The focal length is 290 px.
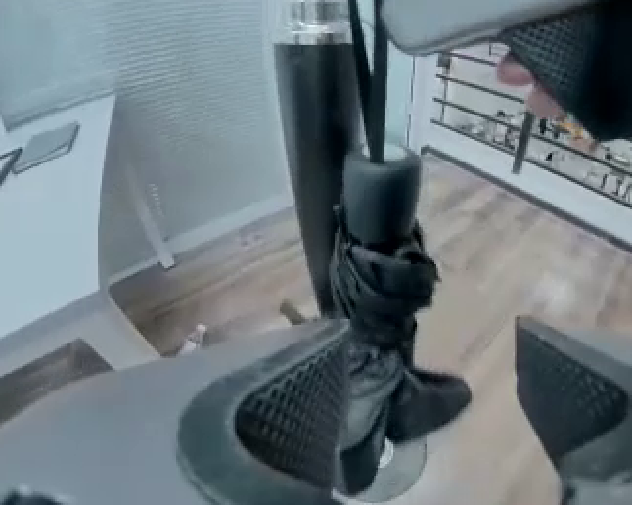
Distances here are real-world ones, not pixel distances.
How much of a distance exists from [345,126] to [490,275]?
1.291 m

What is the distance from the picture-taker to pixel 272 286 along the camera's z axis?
4.365 ft

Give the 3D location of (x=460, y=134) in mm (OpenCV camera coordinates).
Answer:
(1056, -876, 1896)

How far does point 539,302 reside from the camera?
1031 millimetres

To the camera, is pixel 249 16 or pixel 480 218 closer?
pixel 249 16

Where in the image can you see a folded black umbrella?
(370,276)

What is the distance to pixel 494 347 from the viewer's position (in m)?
0.961

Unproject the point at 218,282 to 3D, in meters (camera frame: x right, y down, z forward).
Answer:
(-0.422, 0.136, 1.370)

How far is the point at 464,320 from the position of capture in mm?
1069

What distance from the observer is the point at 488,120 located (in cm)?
165.4

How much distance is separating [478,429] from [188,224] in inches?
56.89

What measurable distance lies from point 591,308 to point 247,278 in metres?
1.511

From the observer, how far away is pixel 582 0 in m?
0.038

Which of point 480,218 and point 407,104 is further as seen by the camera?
point 407,104

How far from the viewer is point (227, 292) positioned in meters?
1.327

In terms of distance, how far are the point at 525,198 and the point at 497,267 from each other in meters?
0.697

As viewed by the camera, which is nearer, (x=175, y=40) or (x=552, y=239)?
(x=175, y=40)

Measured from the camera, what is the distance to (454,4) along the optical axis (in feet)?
0.218
